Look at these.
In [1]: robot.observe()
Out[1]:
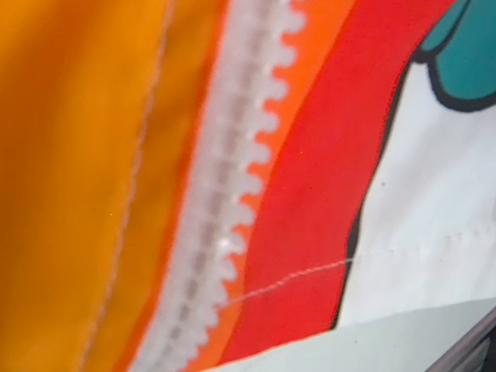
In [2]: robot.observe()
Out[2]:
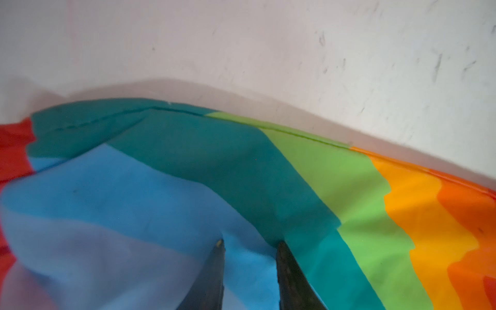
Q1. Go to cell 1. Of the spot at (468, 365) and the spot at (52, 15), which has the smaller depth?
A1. The spot at (52, 15).

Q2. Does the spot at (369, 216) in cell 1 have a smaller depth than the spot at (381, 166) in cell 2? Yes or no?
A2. No.

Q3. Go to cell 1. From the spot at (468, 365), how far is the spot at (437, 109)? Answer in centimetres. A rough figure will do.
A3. 23 centimetres.

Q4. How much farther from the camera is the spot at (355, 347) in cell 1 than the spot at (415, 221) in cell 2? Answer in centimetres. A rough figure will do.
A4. 7 centimetres.

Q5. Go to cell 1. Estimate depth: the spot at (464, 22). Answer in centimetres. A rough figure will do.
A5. 12 centimetres.

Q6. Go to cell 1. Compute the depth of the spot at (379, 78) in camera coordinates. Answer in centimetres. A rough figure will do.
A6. 11 centimetres.

